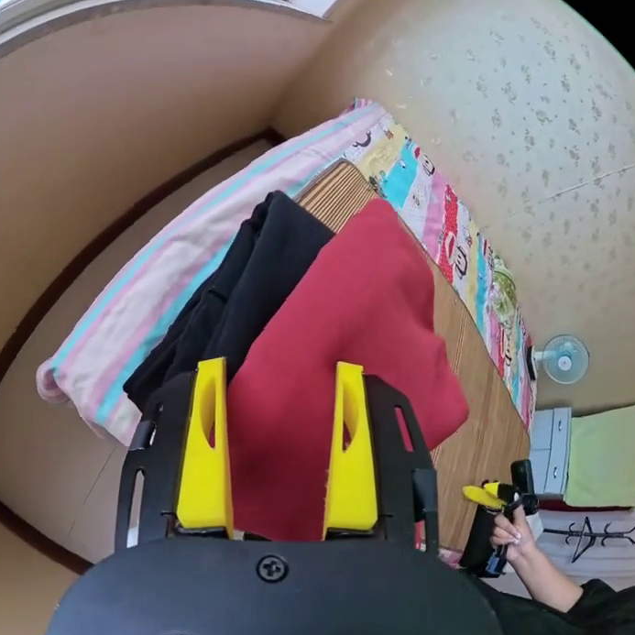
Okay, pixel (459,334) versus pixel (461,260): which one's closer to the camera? Pixel (459,334).
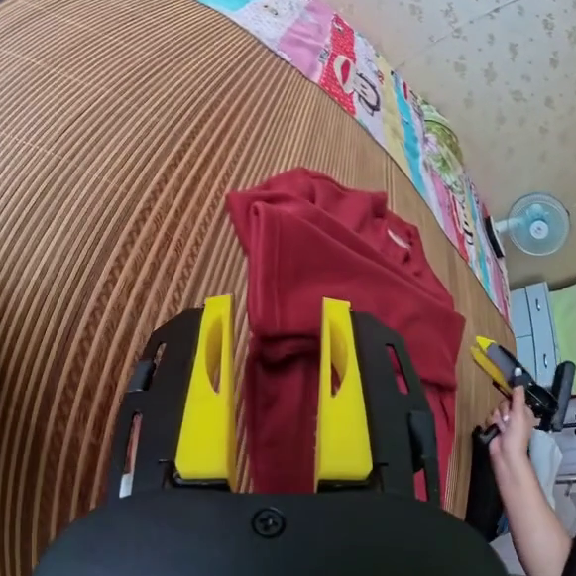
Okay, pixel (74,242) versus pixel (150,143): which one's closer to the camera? Pixel (74,242).
